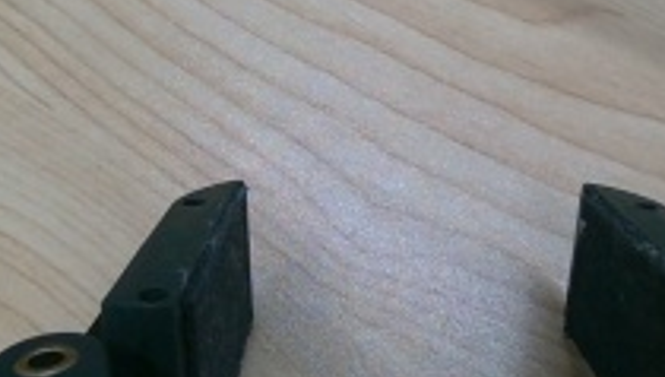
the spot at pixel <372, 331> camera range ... 0.11 metres
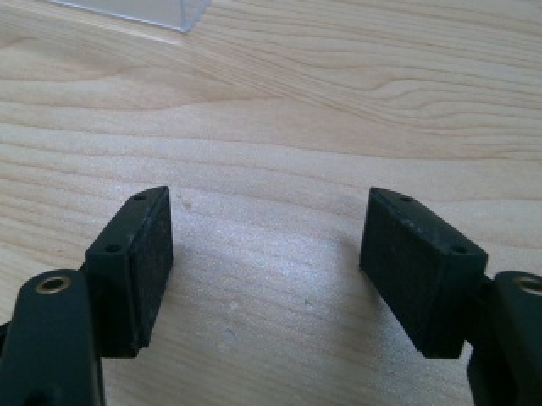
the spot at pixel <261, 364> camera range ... 0.10 metres
